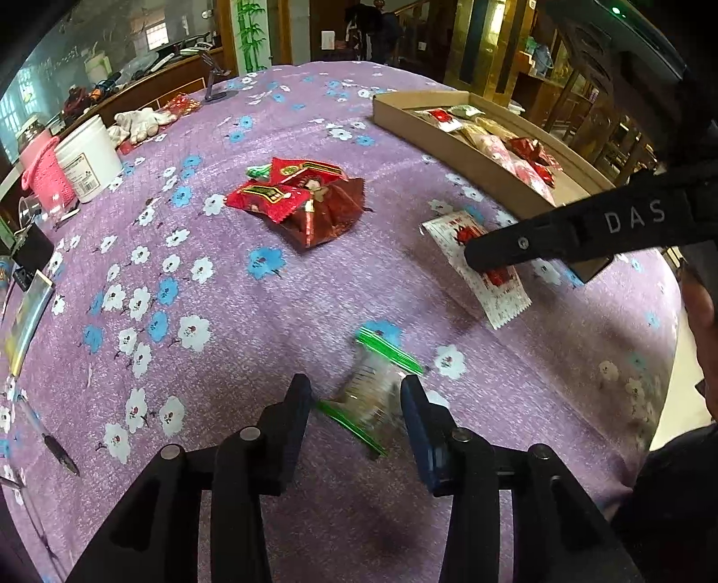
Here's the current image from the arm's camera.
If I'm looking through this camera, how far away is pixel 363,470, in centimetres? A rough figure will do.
11 centimetres
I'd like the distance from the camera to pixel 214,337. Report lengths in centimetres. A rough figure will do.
14 centimetres
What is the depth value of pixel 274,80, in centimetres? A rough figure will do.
37 centimetres
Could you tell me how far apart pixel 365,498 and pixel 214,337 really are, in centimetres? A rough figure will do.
12 centimetres
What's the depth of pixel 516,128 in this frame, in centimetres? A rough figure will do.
29 centimetres
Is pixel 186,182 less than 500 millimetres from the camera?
yes
